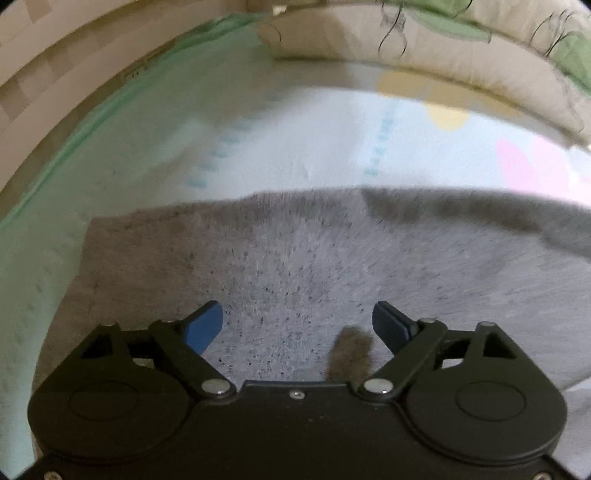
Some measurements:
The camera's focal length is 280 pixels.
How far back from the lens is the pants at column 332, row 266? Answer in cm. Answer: Approximately 18.7 centimeters.
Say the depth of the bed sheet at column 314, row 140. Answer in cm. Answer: Approximately 26.5 centimeters.
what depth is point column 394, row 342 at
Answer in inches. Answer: Approximately 4.3 inches.
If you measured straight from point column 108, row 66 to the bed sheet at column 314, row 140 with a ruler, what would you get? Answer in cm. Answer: Approximately 48.6 centimeters.
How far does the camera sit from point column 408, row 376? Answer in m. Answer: Approximately 0.063 meters.
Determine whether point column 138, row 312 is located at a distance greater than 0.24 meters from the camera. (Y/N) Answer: N.
